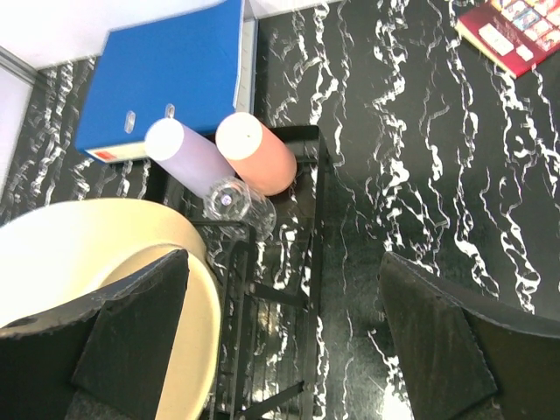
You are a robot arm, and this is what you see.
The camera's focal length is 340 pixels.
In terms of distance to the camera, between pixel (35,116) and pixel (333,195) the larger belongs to pixel (35,116).
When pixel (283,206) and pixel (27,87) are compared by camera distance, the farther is pixel (27,87).
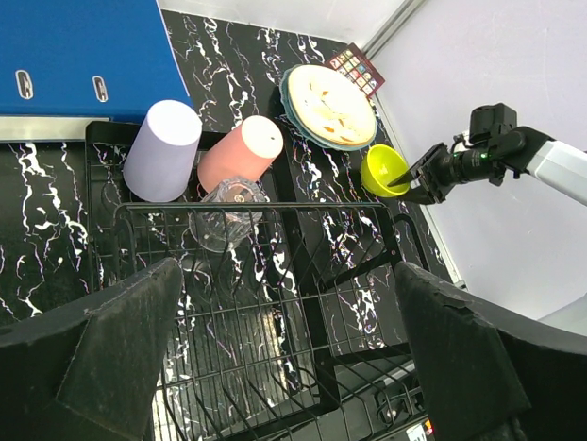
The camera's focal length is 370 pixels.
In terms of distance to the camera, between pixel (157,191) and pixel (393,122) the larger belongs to pixel (393,122).
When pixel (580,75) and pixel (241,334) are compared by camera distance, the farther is pixel (580,75).
